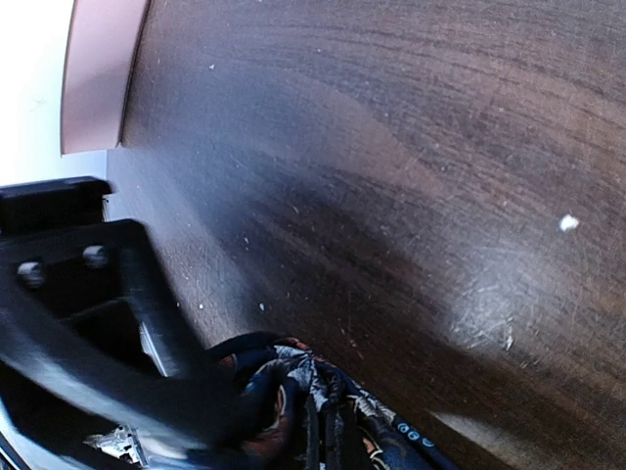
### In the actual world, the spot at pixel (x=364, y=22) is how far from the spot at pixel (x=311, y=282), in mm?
78 mm

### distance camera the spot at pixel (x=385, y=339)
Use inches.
3.3 in

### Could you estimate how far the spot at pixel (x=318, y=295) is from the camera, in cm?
10.2 cm

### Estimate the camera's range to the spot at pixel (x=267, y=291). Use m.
0.124 m

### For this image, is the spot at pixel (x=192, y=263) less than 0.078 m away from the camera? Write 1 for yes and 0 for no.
0

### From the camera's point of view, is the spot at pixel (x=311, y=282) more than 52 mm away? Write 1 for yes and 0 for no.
1

